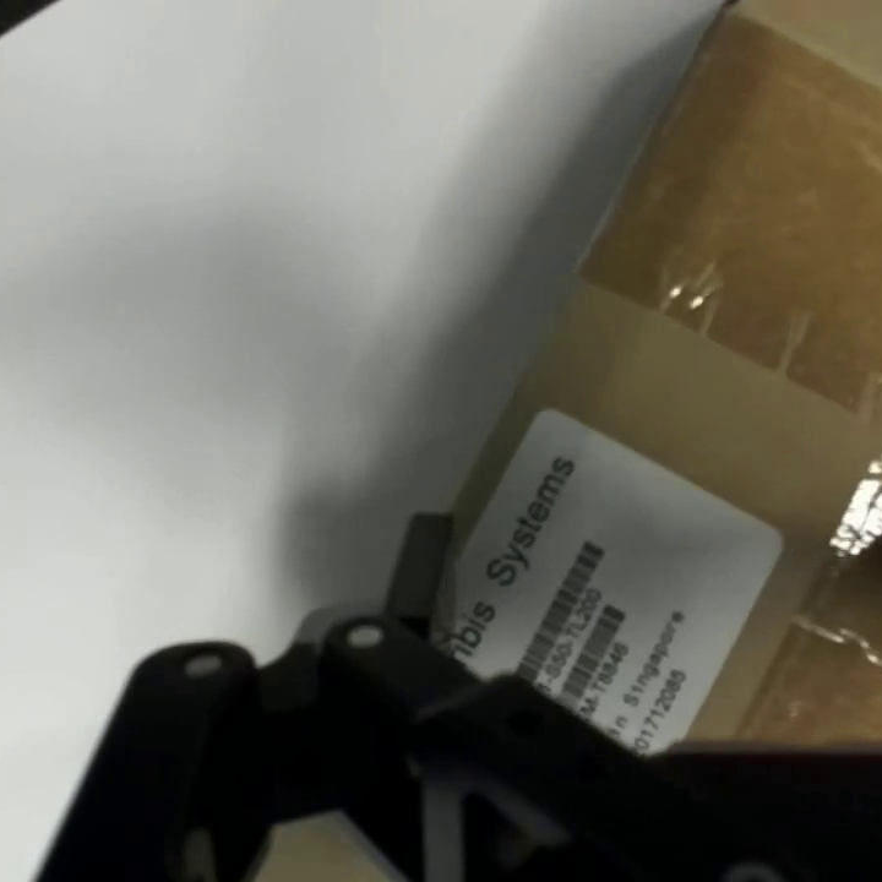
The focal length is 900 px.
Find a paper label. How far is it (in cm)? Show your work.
Pixel: (611, 565)
Opposite edges: (479, 522), (728, 652)
Size in the image = √((728 − 479)² + (652 − 522)²) = 281 px
Physical size ≈ 5.0 cm
Distance from the camera = focal length × physical size / size in the image = 900 × 5.0 / 281 = 16.0 cm
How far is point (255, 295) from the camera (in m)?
0.207
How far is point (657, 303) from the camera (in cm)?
15.7
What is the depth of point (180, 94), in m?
0.203
